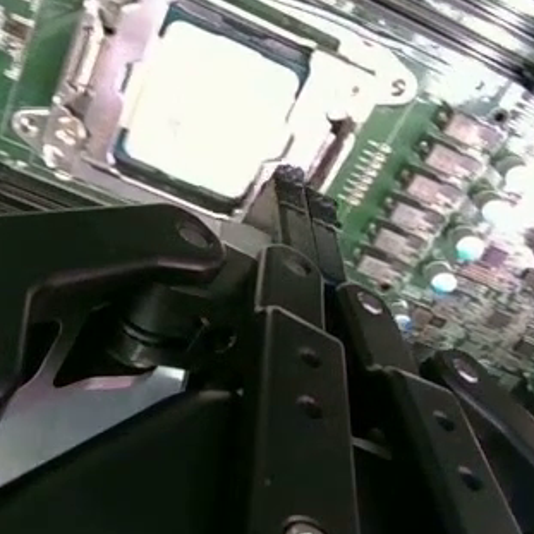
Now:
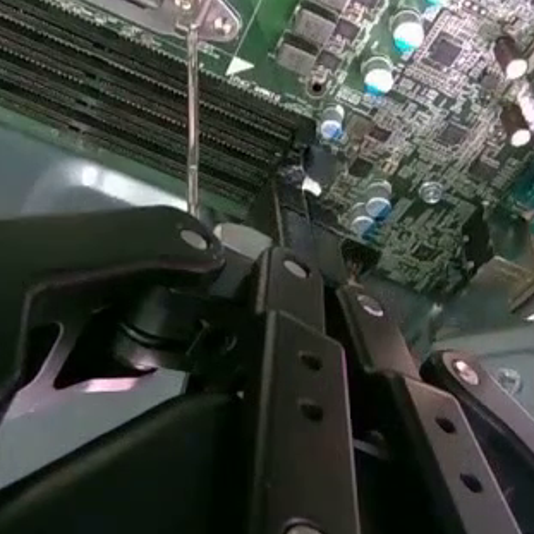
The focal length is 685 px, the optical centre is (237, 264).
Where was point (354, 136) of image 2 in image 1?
[415, 325]
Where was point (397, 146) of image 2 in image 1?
[452, 331]
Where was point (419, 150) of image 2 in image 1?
[471, 333]
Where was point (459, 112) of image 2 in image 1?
[504, 302]
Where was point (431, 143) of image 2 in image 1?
[481, 327]
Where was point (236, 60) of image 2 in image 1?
hidden
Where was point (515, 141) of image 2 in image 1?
out of view
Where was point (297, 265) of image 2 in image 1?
on the gripper
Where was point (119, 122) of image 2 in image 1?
hidden
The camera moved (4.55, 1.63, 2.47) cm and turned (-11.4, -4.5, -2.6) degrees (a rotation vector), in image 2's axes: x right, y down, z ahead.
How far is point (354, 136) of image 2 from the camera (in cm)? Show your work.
Match in image 1: (415, 325)
Lens distortion: small
Corrected for the turn = (415, 325) rotated by (11.4, 4.5, 2.6) degrees = (474, 198)
Disparity in x = 474 - 354 = 120 px
Pixels from centre = 474 - 237 = 237 px
Depth = (focal length * move right - pixels from centre * move ahead) / disparity = (685 * 4.55 - 237 * 2.47) / 120 = (3116.75 - 585.39) / 120 = 2531.36 / 120 = 21.1 cm
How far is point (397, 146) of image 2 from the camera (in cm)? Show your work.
Match in image 1: (452, 331)
Lens distortion: small
Corrected for the turn = (452, 331) rotated by (11.4, 4.5, 2.6) degrees = (512, 205)
Disparity in x = 512 - 397 = 115 px
Pixels from centre = 512 - 237 = 275 px
Depth = (focal length * move right - pixels from centre * move ahead) / disparity = (685 * 4.55 - 275 * 2.47) / 115 = (3116.75 - 679.25) / 115 = 2437.5 / 115 = 21.2 cm
